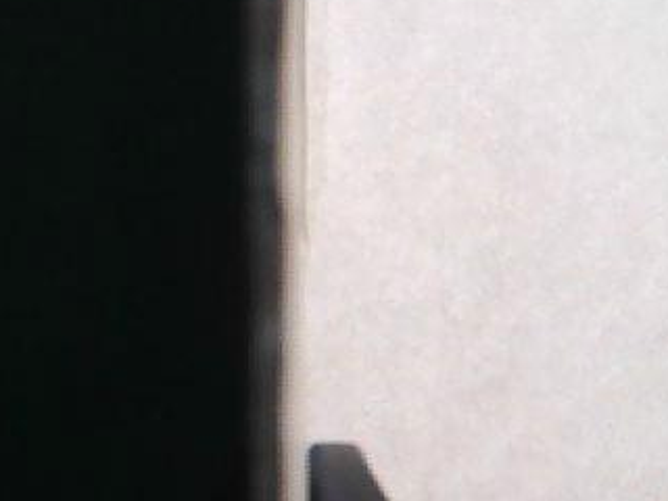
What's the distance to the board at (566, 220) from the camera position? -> 20.5cm.
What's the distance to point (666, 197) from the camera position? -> 23.0cm.
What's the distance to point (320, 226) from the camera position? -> 16.0cm.
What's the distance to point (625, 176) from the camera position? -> 21.7cm.
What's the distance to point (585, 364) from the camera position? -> 21.8cm.
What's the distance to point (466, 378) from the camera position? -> 19.1cm.
